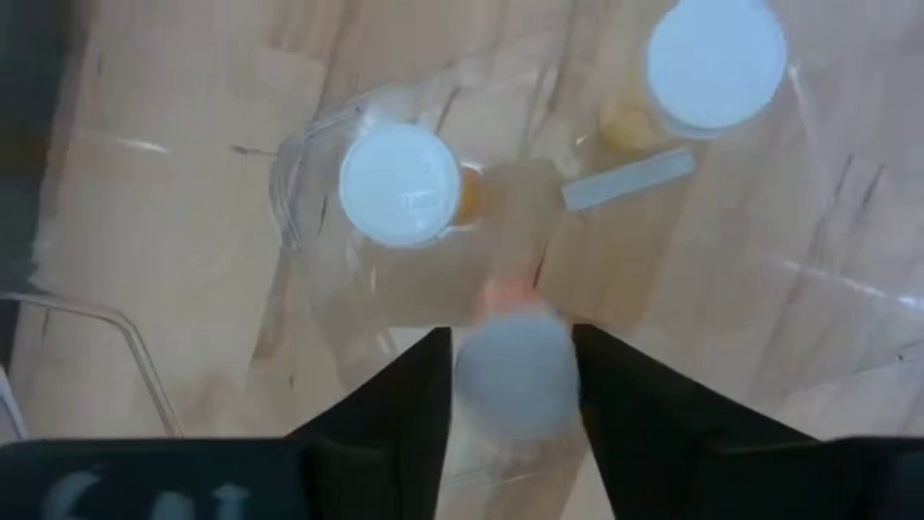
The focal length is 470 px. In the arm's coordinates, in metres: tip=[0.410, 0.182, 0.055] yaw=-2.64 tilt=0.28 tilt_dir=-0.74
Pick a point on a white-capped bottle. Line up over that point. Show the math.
White-capped bottle: at (516, 370)
Spot straight below the gripper: (509, 346)
Gap right in the image ≈ 0.002 m
Gap up in the image ≈ -0.001 m
Image right, in the arm's axes = (cos(yaw), sin(yaw)) = (cos(-2.64), sin(-2.64)) = (-0.877, -0.481)
Image up, in the arm's axes = (-sin(yaw), cos(yaw)) = (0.481, -0.877)
Move = gap right × image right + gap up × image up = 0.002 × (-0.877, -0.481) + (-0.001) × (0.481, -0.877) = (-0.002, 0.000) m
Goal = tip + move = (0.410, 0.182) + (-0.002, 0.000) = (0.408, 0.182) m
Distance to move = √((-0.002)² + 0.000²) = 0.002 m
Lined up before moving (within 0.02 m)? 0.002 < 0.02, so yes
